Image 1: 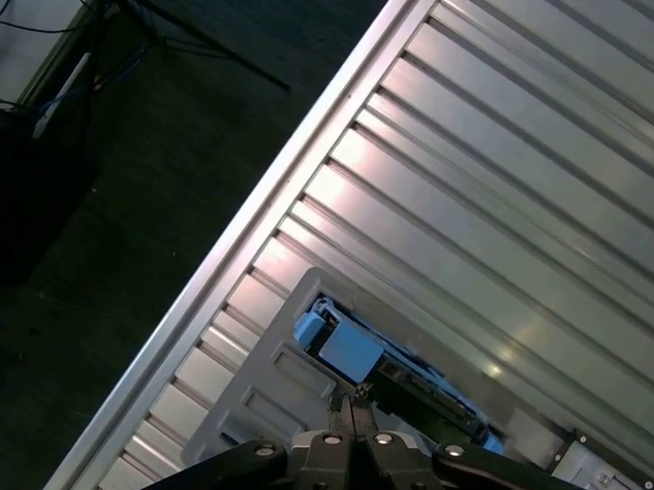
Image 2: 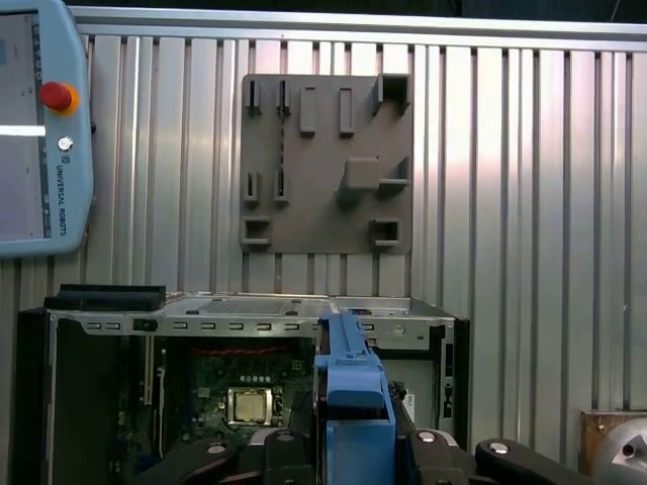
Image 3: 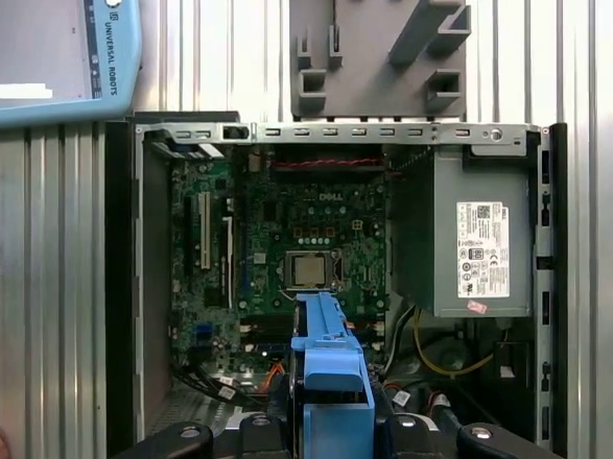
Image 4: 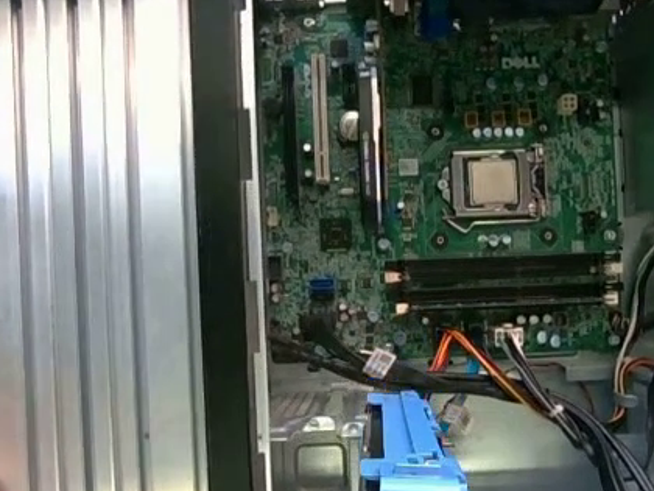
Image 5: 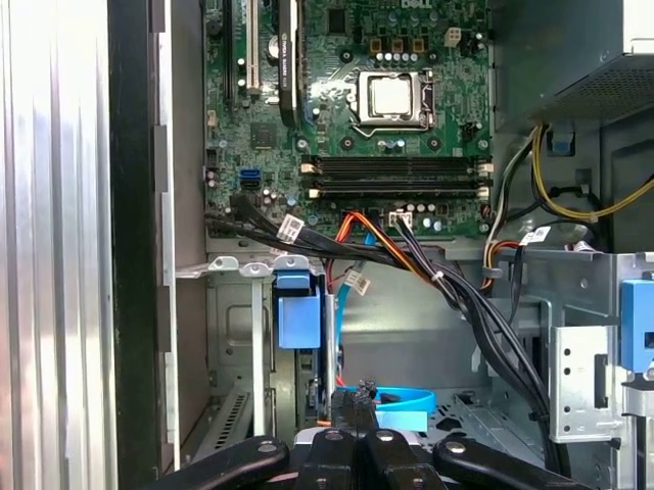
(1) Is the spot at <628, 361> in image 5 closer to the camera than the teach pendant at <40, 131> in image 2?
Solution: Yes.
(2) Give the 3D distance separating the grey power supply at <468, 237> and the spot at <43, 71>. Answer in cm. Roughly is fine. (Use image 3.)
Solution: 48
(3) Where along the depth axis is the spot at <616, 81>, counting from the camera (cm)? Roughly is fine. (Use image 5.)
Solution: 25
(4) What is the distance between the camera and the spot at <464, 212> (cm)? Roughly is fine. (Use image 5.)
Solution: 35
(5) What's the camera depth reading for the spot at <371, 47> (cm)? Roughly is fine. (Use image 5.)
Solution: 34
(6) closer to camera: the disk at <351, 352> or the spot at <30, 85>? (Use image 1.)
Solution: disk at <351, 352>
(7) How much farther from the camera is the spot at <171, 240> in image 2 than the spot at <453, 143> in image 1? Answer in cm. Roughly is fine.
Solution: 12
